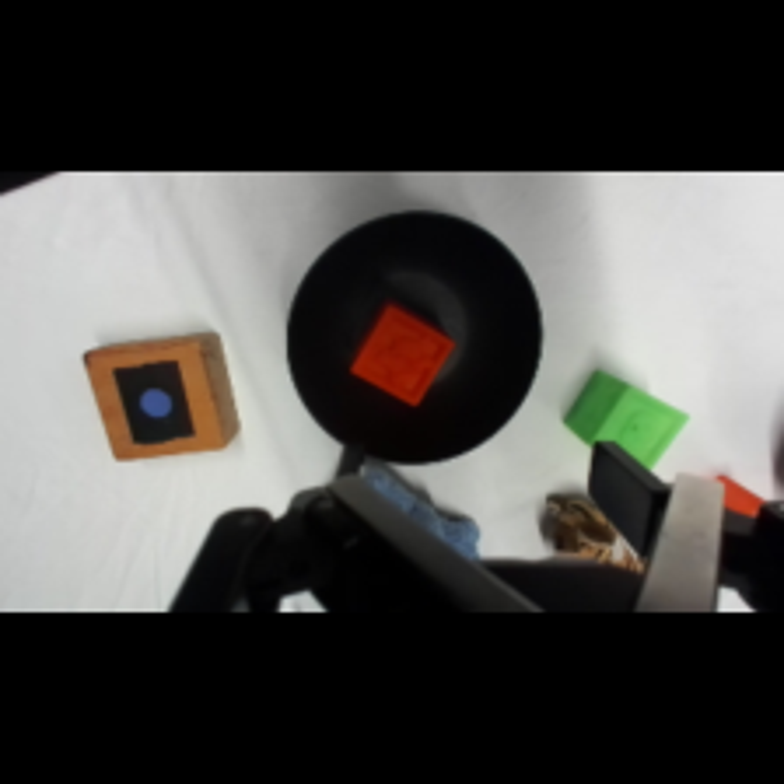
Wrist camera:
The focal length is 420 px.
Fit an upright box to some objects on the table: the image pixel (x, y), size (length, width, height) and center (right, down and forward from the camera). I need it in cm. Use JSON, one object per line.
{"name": "wooden block", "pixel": [162, 397], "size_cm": [9.1, 8.9, 3.8], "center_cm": [-17.4, 0.2, 33.6]}
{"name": "green block", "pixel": [607, 407], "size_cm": [6.5, 5.2, 4.9], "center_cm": [18.4, 2.0, 34.3]}

